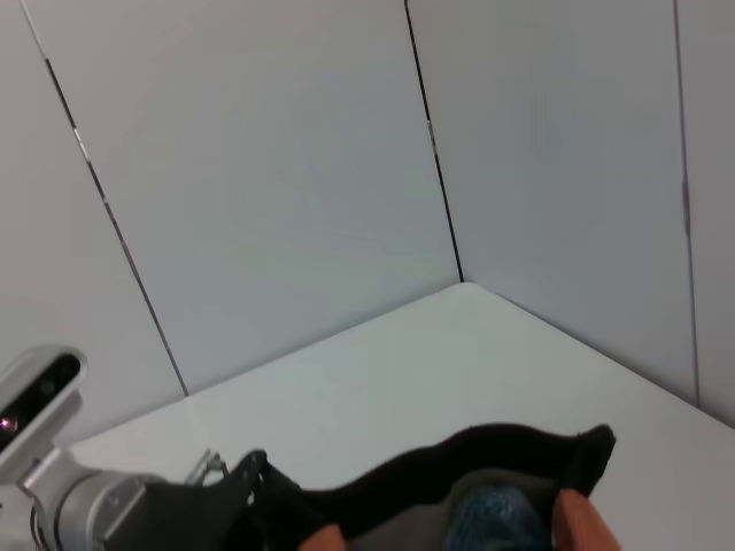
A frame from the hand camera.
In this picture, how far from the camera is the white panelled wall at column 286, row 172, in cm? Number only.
83.6
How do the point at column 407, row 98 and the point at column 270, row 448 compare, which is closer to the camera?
point at column 270, row 448
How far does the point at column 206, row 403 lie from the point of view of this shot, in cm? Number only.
83.6
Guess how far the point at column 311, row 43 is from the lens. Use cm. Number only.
79.9
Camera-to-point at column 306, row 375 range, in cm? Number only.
84.0
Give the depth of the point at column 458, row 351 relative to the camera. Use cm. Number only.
80.8
